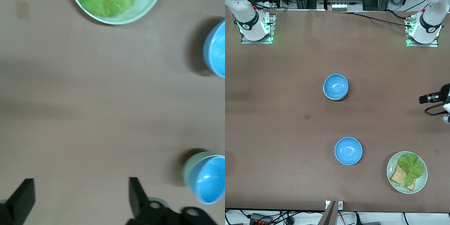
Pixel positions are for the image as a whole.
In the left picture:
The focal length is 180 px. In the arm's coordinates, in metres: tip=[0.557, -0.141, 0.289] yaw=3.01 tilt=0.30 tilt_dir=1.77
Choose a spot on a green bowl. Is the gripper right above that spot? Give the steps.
Green bowl: at (189, 168)
Going straight down, the gripper lands at: (76, 95)
Offset right in the image ≈ 0.298 m
Offset up in the image ≈ -0.206 m
Image right, in the arm's axes = (cos(yaw), sin(yaw)) = (cos(3.01), sin(3.01)) = (-0.991, 0.131)
Image up, in the arm's axes = (-sin(yaw), cos(yaw)) = (-0.131, -0.991)
Move = offset right × image right + offset up × image up = 0.298 × (-0.991, 0.131) + (-0.206) × (-0.131, -0.991) = (-0.268, 0.243) m
Goal = tip + move = (0.557, -0.141) + (-0.268, 0.243) = (0.289, 0.102) m
Length of the move = √((-0.268)² + 0.243²) = 0.362 m
Lined up (within 0.02 m)? 0.362 ≥ 0.02, so no
